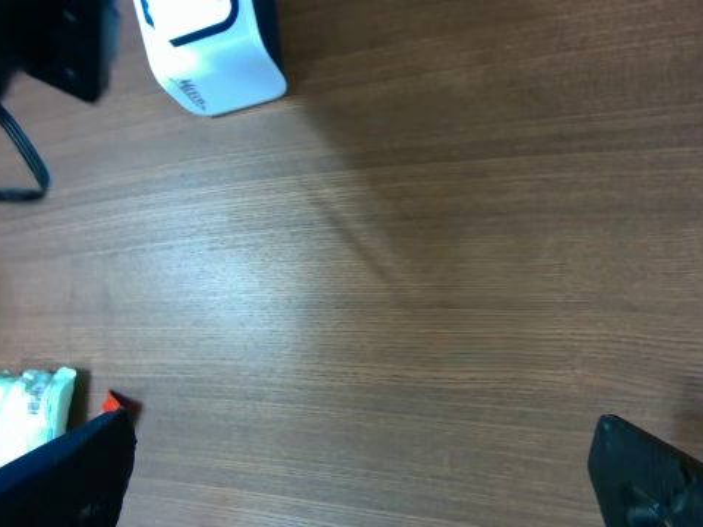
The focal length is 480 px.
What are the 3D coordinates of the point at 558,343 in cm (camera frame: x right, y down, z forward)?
(12.7, 4.9, 28.8)

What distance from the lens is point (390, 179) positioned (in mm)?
335

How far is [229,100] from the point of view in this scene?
0.367m

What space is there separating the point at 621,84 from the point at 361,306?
22.0cm

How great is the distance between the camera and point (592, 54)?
29.9 cm

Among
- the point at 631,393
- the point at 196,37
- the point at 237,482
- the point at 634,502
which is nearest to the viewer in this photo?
the point at 634,502

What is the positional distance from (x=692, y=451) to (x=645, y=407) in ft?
0.104

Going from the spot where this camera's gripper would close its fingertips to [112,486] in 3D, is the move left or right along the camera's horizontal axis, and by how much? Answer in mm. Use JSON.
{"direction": "left", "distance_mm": 46}

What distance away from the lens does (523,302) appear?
297 mm

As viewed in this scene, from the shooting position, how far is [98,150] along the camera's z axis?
42.8 centimetres

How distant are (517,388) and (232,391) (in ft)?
0.669

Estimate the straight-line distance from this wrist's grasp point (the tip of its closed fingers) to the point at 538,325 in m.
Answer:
0.228

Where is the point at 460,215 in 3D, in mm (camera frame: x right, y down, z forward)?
(73, -32, 316)

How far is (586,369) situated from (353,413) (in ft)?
0.497

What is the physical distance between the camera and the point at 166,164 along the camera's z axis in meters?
0.401

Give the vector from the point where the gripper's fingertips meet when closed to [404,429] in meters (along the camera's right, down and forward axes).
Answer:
(0.034, 0.075, 0.218)

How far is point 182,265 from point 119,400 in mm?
123

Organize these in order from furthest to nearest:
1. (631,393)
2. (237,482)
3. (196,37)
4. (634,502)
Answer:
1. (237,482)
2. (196,37)
3. (631,393)
4. (634,502)

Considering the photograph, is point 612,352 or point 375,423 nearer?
point 612,352

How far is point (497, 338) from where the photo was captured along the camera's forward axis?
30.0cm

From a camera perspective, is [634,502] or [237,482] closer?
[634,502]

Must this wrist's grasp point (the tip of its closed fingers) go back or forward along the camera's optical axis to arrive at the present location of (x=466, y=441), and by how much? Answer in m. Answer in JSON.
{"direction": "forward", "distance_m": 0.204}

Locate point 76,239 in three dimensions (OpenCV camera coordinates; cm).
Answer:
(-24.4, -2.2, 42.5)

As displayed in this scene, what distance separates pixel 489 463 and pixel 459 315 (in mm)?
93

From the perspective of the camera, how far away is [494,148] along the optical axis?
0.313 m

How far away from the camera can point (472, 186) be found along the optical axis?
31.5cm

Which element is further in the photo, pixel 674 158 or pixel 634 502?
pixel 674 158
